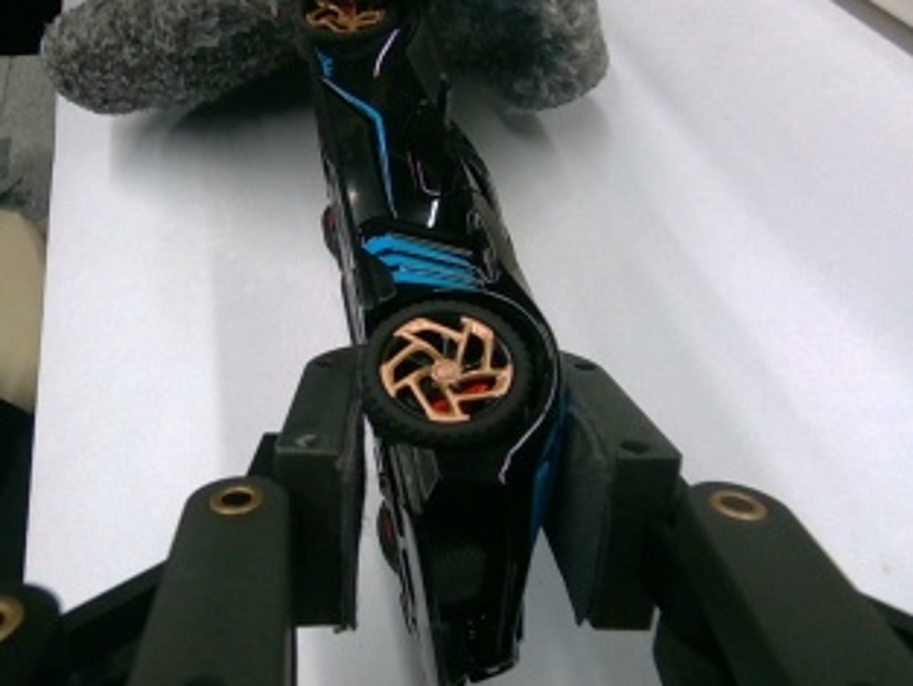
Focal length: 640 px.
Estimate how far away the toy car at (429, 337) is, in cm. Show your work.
Real size ≈ 2.4 cm
Opposite edges: (362, 350), (540, 317)
Apparent size = √((540 - 362)² + (350 - 317)²) = 181 px
Distance = focal length × real size / apparent size = 640 × 2.4 / 181 = 8.5 cm
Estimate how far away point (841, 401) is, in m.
0.145
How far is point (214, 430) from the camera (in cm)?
15.4
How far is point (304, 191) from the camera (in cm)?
20.1
